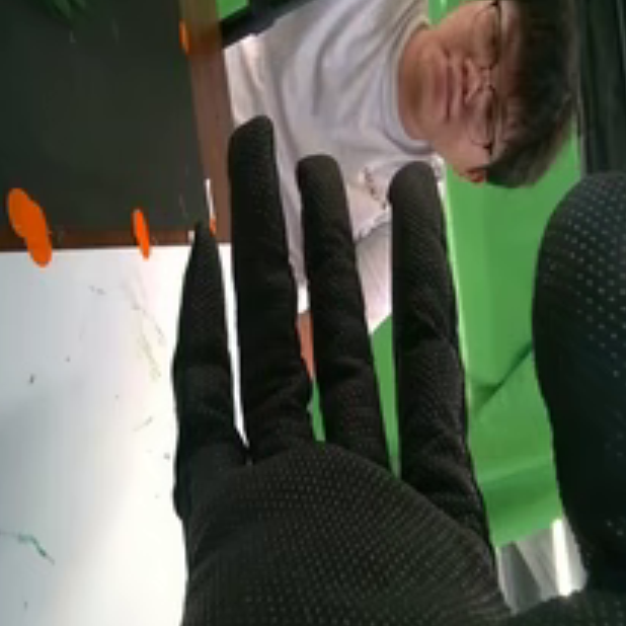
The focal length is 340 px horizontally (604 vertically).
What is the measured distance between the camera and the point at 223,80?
0.47 metres

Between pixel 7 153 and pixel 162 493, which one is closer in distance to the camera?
pixel 7 153

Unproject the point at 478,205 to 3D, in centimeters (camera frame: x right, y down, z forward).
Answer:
(66.0, -24.2, 135.3)

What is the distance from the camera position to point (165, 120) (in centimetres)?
28.7

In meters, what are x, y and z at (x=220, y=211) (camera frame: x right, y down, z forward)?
(-0.103, -0.064, 0.384)

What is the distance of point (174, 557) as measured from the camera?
0.714 ft

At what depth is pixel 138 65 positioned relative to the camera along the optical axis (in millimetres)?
259

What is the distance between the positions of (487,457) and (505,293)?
367 millimetres

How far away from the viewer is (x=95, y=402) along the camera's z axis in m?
0.17

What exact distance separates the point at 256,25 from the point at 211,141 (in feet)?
0.47

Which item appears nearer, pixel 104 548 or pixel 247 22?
pixel 104 548

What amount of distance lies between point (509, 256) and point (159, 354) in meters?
1.41

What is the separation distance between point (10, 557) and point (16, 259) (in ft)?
0.22

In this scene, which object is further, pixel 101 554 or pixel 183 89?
pixel 183 89

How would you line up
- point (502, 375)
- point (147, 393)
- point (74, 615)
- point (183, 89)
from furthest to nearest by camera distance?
point (502, 375) > point (183, 89) > point (147, 393) > point (74, 615)

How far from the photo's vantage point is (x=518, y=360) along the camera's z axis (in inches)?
51.94

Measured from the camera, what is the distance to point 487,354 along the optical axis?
1.34 m

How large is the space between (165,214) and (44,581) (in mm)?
165

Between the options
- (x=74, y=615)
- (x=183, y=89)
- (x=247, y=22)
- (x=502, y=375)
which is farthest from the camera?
(x=502, y=375)

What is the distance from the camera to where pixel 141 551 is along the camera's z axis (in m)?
0.19

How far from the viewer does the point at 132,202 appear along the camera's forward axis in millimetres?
227

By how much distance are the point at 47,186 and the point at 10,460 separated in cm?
7.5

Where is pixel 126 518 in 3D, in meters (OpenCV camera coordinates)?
(-0.099, 0.061, 0.183)
